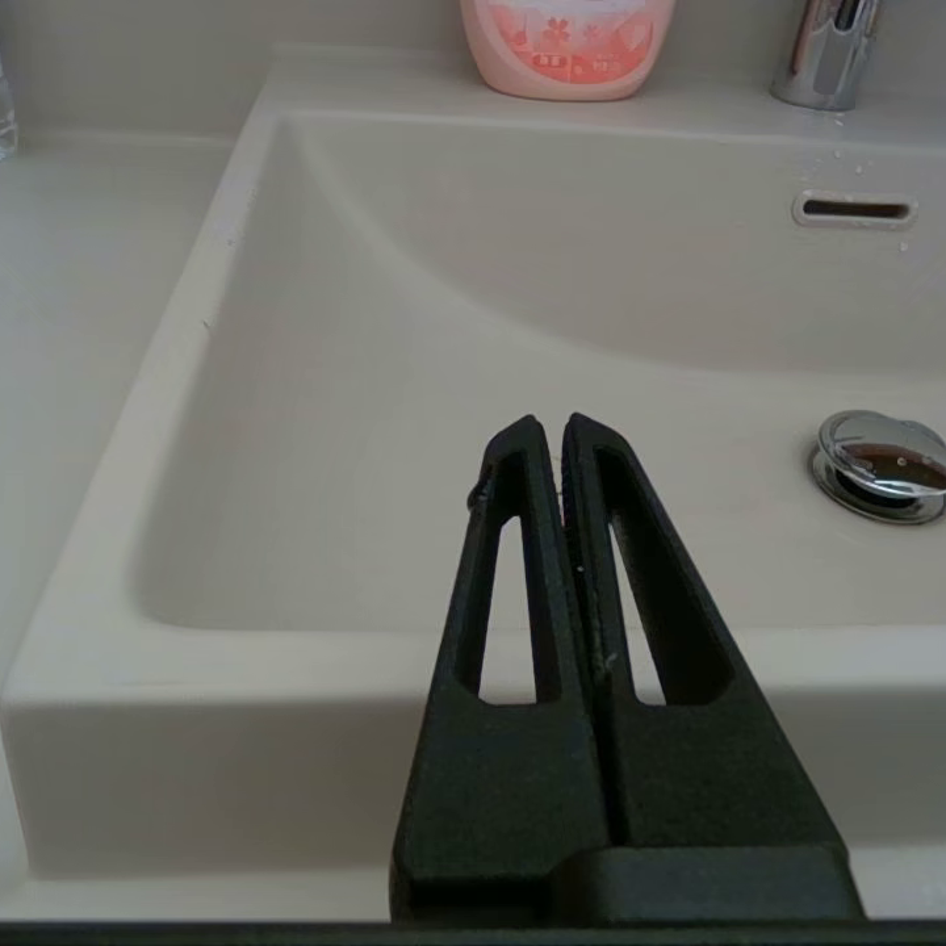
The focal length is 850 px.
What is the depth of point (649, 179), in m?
0.417
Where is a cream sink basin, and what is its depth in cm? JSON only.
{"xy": [480, 258], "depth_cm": 42.3}
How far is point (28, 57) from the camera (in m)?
0.466
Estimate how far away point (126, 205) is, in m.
0.417
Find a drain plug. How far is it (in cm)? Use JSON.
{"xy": [882, 464], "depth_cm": 39.1}
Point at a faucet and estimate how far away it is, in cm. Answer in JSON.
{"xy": [819, 80], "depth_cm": 45.4}
